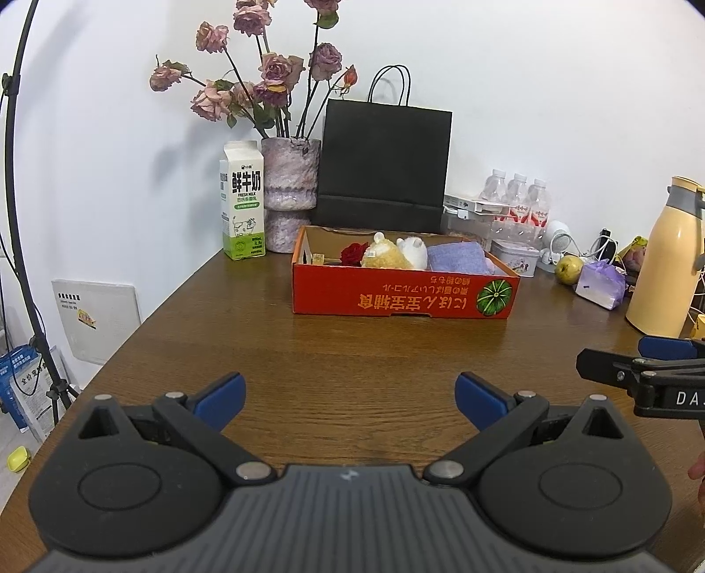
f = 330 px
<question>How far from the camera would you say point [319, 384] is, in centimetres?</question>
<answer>31.1 cm</answer>
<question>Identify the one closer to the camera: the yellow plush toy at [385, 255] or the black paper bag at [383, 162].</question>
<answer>the yellow plush toy</answer>
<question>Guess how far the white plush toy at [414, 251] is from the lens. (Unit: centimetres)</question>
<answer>49.1 cm</answer>
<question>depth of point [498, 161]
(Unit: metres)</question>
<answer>0.705 m</answer>
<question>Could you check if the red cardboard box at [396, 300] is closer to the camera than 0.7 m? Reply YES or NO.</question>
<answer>YES</answer>
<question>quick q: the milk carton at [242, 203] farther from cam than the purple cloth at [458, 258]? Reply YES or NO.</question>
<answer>YES</answer>
